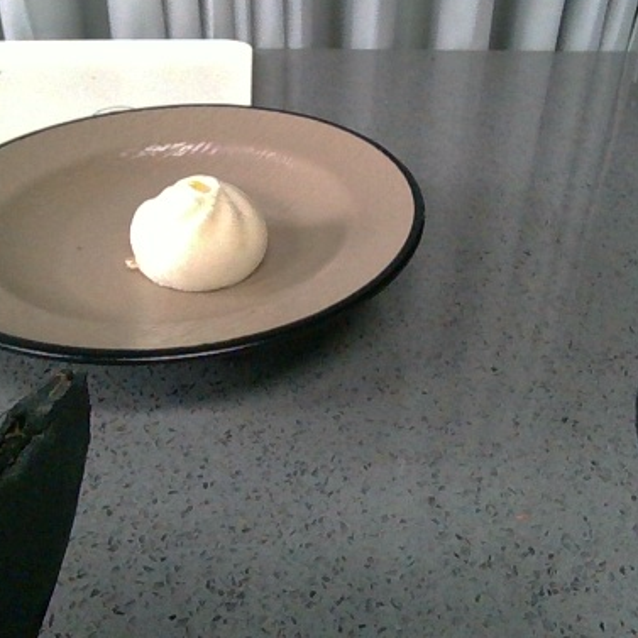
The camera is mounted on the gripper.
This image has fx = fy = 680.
### How far apart sideways are the gripper tips and the plate @ (12,249), and in what direction?
1. left: 13 cm 2. right: 13 cm
1

### What's the distance from my viewpoint to the plate @ (12,249)?
1. 30 cm 2. 17 cm
1

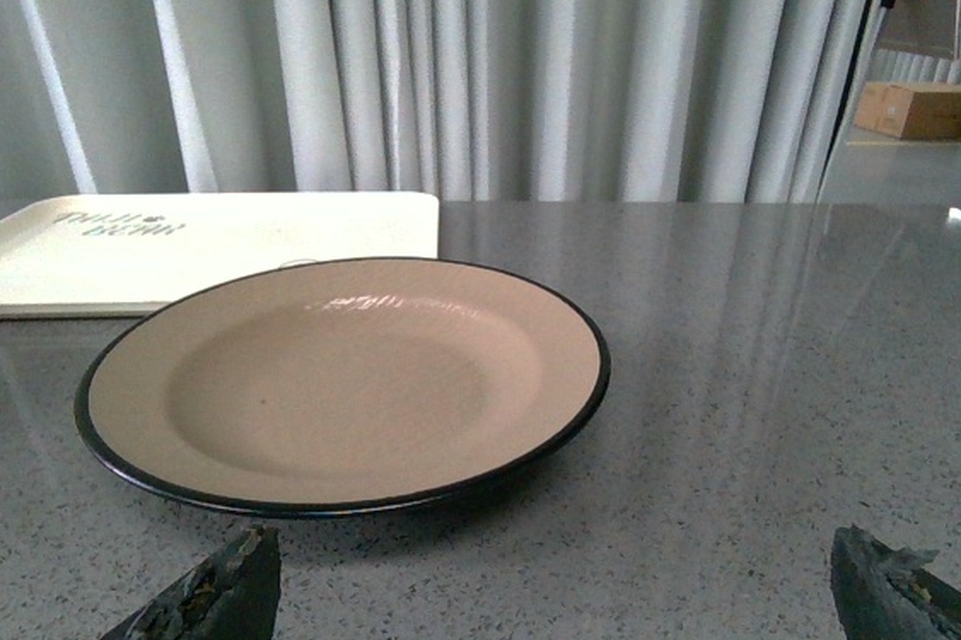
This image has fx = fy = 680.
### How far apart sideways are the gripper tips and the plate @ (376,384), and in what direction?
1. left: 6 cm 2. right: 6 cm
1

### What's the distance from my viewpoint to the plate @ (376,384)?
1. 34 cm 2. 56 cm
1

